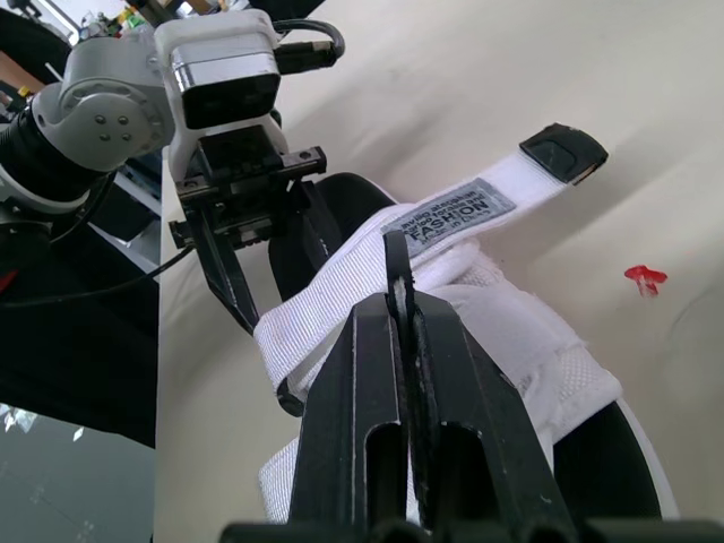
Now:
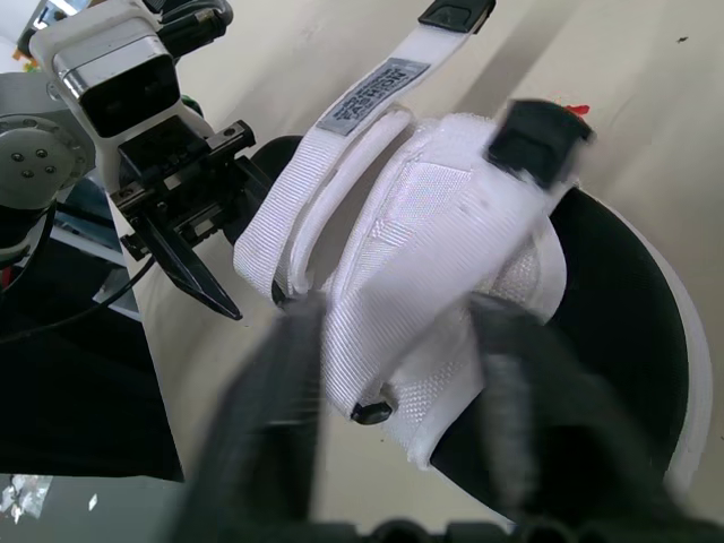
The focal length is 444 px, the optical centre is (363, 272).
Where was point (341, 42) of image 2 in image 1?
[438, 78]
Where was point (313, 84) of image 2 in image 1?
[399, 115]
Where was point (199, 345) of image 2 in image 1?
[215, 360]
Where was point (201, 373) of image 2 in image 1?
[209, 392]
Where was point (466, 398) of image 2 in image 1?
out of view
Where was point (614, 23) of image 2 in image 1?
out of view
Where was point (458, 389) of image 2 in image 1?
out of view
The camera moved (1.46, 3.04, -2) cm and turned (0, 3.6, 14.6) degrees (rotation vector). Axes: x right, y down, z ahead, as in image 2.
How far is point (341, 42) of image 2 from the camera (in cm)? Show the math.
Same point in image 1: (438, 78)
Lens distortion: small
Corrected for the turn = (438, 78) rotated by (0, -3.6, -14.6) degrees = (359, 70)
Shift in y = 70 − 42 = 28 px
Pixels from centre = 70 − 272 = -202 px
Depth = (focal length × move down − pixels from centre × move ahead) ÷ shift = (444 × 3.04 − (-202) × (-2)) ÷ 28 = (1349.76 − 404) ÷ 28 = 945.76 ÷ 28 = 33.8 cm
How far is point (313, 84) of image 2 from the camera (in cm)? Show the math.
Same point in image 1: (399, 115)
Lens distortion: small
Corrected for the turn = (399, 115) rotated by (0, -3.6, -14.6) degrees = (331, 115)
Shift in y = 115 − 84 = 31 px
Pixels from centre = 115 − 272 = -157 px
Depth = (focal length × move down − pixels from centre × move ahead) ÷ shift = (444 × 3.04 − (-157) × (-2)) ÷ 31 = (1349.76 − 314) ÷ 31 = 1035.76 ÷ 31 = 33.4 cm
